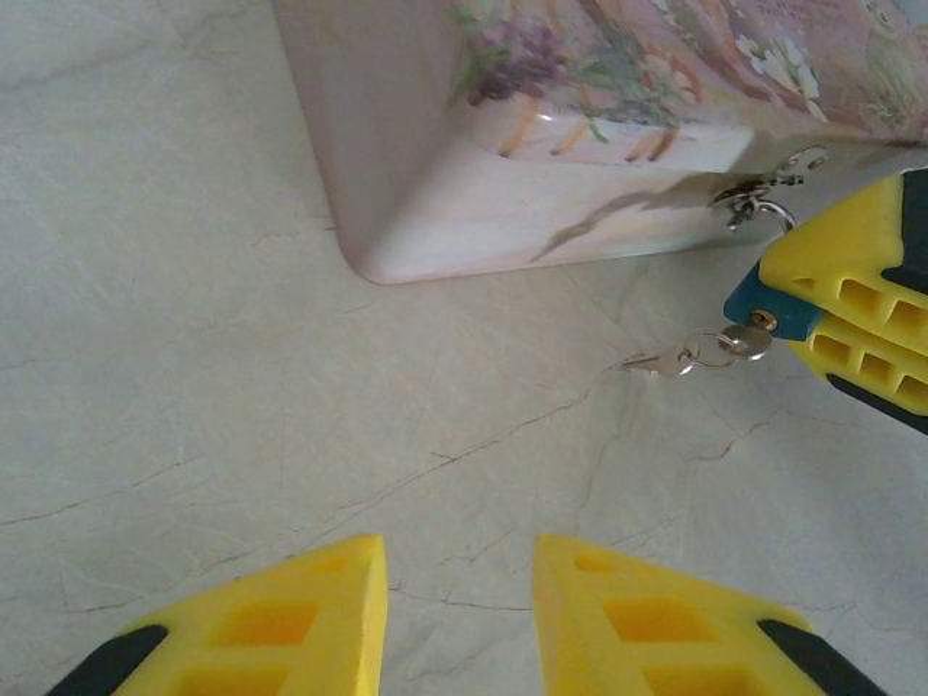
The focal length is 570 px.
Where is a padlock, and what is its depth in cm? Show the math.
Location: (753, 303)
Edge pixels: (736, 287), (808, 337)
Span in the image = √((808 − 736)² + (337 − 287)²) = 88 px
True span ≈ 2.5 cm
Depth = focal length × true span / span in the image = 570 × 2.5 / 88 = 16.2 cm
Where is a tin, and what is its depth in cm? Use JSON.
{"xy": [580, 131], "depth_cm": 11.7}
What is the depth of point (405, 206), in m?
0.141
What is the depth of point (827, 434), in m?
0.267
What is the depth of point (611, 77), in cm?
12.1
